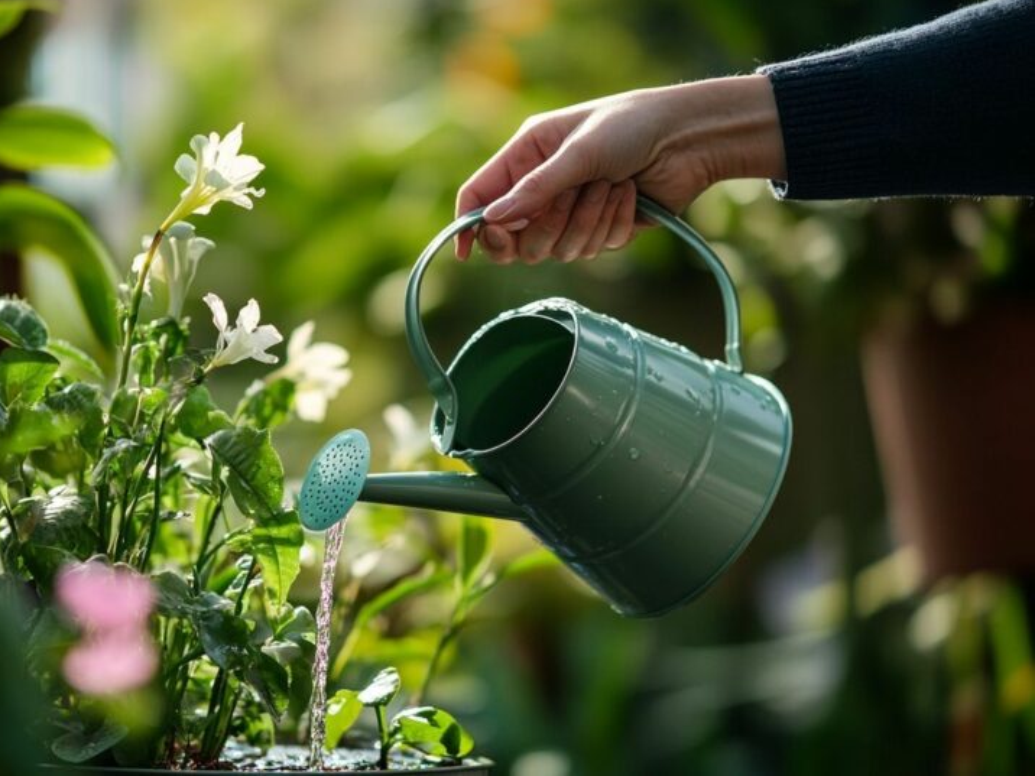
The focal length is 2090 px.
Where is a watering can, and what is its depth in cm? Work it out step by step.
Position in the image: (589, 441)
Edges: (328, 441), (784, 467)
Size in pixels = √((784 − 328)² + (467 − 441)²) = 457 px
Real size ≈ 25.0 cm
Distance from the camera = focal length × real size ÷ size in pixels = 2090 × 25.0 ÷ 457 = 114.3 cm
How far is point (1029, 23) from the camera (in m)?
1.249
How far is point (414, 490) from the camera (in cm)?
112.0
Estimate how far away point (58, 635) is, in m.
1.043
